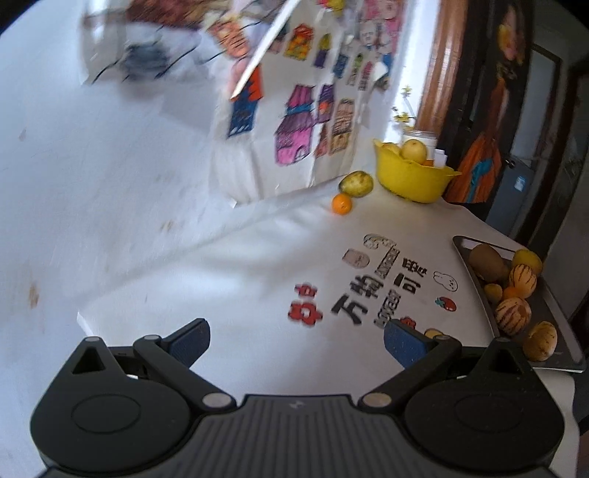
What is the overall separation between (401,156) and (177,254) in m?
0.466

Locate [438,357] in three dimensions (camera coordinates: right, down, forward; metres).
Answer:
(0.045, 0.033, 0.075)

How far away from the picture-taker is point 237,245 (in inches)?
11.94

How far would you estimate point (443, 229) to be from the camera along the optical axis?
48.5 centimetres

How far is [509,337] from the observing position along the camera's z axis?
9.83 inches

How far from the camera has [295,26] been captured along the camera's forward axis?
221 mm

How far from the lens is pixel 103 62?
0.370 ft

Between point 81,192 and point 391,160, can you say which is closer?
point 81,192

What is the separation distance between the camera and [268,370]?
185 mm

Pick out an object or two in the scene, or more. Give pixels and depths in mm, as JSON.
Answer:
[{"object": "small orange", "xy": [342, 204], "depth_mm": 424}, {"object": "green-yellow mango", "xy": [356, 183], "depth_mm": 493}, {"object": "dark tray", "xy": [475, 272], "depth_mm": 355}, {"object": "yellow bowl", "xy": [412, 177], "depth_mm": 517}, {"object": "orange-and-blue cloth", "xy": [479, 173], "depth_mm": 1007}]

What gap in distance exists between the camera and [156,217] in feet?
0.748

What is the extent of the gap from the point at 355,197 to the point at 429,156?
0.673ft

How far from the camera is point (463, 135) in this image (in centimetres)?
78.9

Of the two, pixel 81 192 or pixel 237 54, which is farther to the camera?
pixel 237 54

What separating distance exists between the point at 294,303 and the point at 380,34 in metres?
0.528

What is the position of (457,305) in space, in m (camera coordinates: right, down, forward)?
(0.197, 0.061, 0.292)

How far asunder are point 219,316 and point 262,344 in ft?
0.144

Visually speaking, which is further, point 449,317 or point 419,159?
point 419,159
